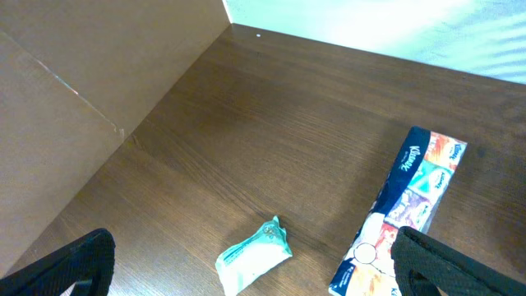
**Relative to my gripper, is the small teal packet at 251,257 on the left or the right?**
left

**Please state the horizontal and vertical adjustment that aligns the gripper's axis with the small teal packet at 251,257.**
17mm to the left; 224mm down

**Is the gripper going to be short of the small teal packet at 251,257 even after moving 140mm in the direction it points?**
yes

